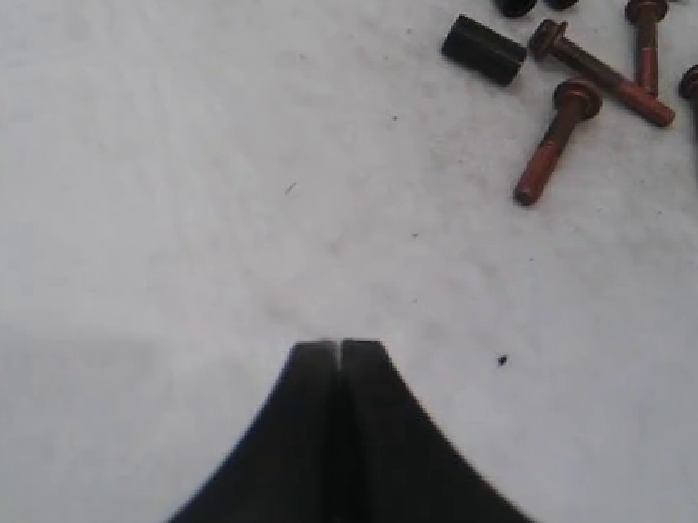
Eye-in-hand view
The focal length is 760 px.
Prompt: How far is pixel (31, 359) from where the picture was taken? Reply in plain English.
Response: Pixel (31, 359) is at a depth of 19.9 cm.

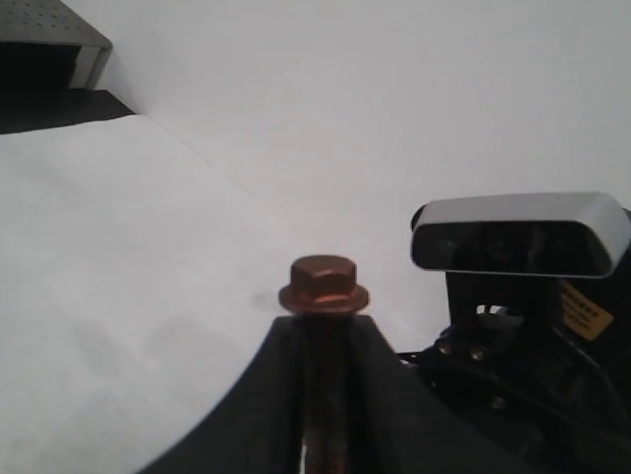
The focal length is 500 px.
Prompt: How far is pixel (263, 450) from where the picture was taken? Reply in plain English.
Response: Pixel (263, 450) is at a depth of 6.8 cm.

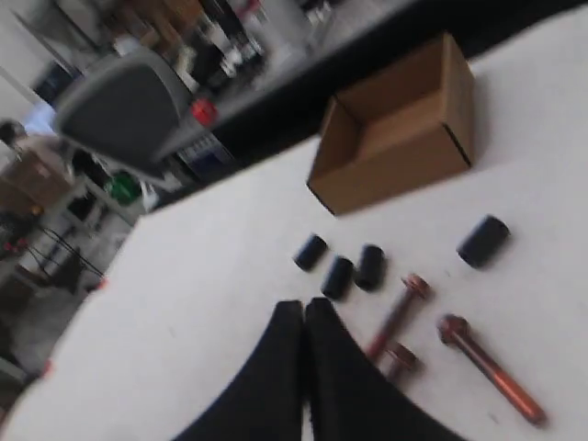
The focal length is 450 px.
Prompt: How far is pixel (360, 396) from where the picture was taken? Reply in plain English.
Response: Pixel (360, 396) is at a depth of 7.6 cm.

